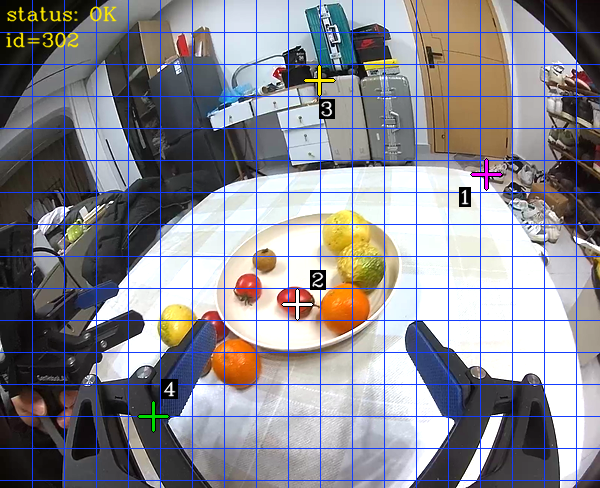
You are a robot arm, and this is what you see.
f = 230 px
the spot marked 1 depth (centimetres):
125
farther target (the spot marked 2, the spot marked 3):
spot marked 3
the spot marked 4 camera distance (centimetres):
4
